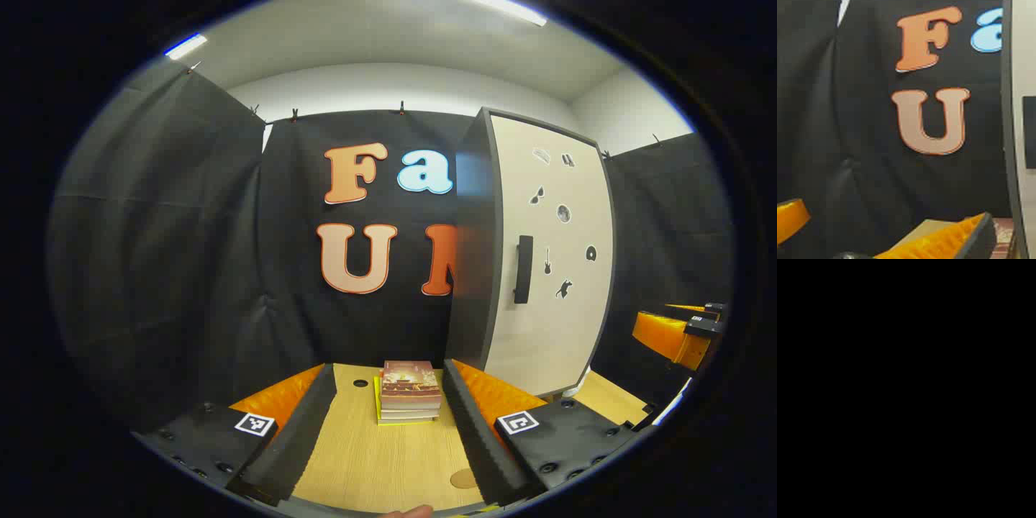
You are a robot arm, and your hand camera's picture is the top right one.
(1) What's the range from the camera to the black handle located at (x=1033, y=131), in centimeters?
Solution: Somewhere near 40.2 cm.
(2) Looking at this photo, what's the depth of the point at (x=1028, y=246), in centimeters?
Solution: It's 47.6 cm away.
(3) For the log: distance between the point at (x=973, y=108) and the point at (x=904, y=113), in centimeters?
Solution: Straight line: 30.4 cm.
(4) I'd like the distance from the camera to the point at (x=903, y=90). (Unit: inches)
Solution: That's 43.9 in.
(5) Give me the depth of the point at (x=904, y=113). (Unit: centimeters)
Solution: It's roughly 111.9 cm from the lens.
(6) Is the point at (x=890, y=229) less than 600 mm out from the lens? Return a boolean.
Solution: False
